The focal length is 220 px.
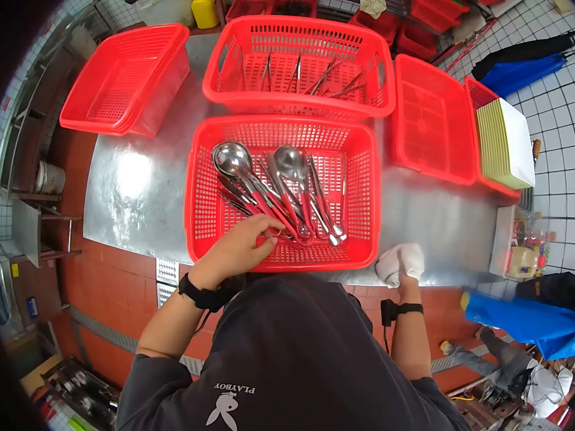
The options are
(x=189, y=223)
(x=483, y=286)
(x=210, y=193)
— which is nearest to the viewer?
(x=189, y=223)

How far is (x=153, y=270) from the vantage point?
136.3 cm

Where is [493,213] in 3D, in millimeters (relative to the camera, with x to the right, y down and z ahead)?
(853, -18, 620)

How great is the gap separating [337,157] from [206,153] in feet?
1.143

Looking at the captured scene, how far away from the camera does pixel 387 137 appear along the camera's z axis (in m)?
0.607

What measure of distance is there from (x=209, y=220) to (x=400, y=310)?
522 millimetres

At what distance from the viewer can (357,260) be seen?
477 millimetres

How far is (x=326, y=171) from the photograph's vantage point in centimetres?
59.0

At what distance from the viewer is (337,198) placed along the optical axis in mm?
592

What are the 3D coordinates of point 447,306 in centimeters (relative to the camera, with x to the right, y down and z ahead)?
(143.6, 83.8, 148.9)

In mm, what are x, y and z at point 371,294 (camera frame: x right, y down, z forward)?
(617, 596, 1497)

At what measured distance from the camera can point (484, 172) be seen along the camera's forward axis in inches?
20.42

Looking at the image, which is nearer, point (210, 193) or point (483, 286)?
point (210, 193)

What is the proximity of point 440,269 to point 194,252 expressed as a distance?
0.752 metres

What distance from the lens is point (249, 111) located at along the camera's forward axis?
0.529 m

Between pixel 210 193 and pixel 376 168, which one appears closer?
pixel 376 168

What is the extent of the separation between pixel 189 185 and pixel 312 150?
0.325m

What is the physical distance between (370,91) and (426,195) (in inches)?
14.81

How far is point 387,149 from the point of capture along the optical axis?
61.0 centimetres

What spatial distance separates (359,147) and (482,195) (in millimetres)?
607

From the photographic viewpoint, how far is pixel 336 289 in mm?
370

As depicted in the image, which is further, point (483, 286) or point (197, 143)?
point (483, 286)

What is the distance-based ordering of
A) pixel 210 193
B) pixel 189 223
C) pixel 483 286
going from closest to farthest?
pixel 189 223 → pixel 210 193 → pixel 483 286
